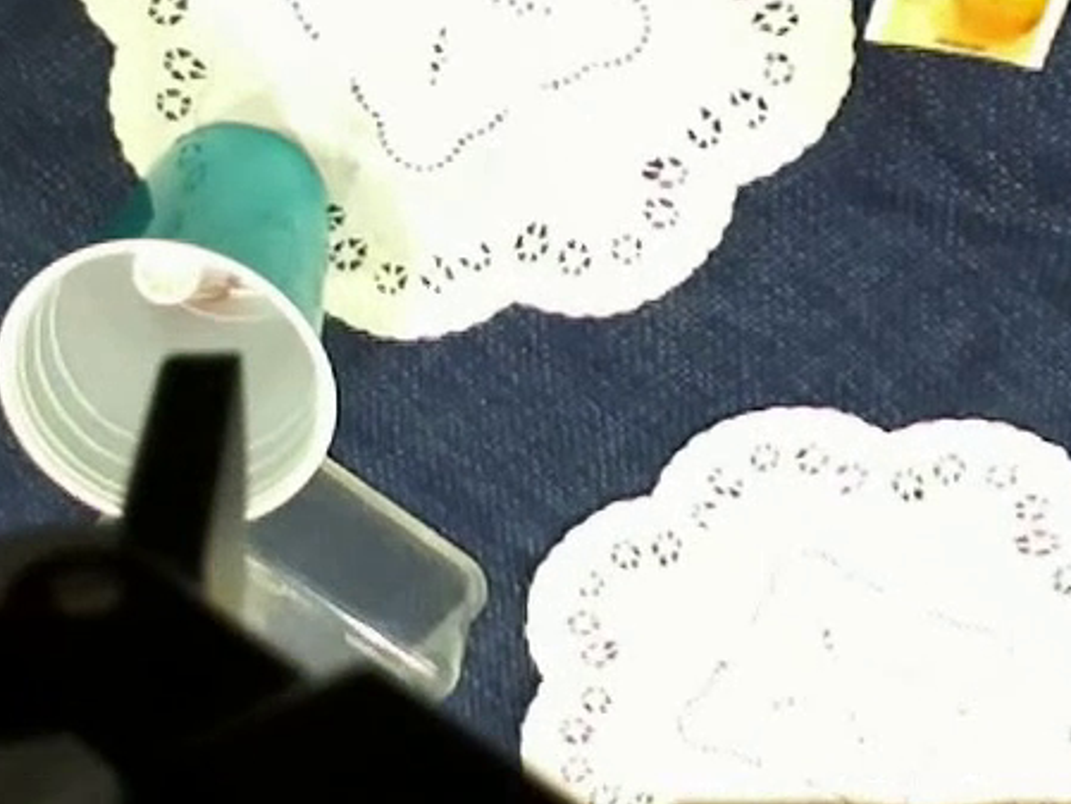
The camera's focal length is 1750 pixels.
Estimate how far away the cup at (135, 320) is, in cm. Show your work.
Real span ≈ 9.4 cm
Endpoints: (3, 320), (320, 320)
Span in pixels = 320 − 3 = 317 px
Distance from the camera = focal length × real span ÷ span in pixels = 1750 × 9.4 ÷ 317 = 51.9 cm
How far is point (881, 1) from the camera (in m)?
0.54
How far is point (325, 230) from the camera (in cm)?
57.8
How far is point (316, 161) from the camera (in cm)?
59.0
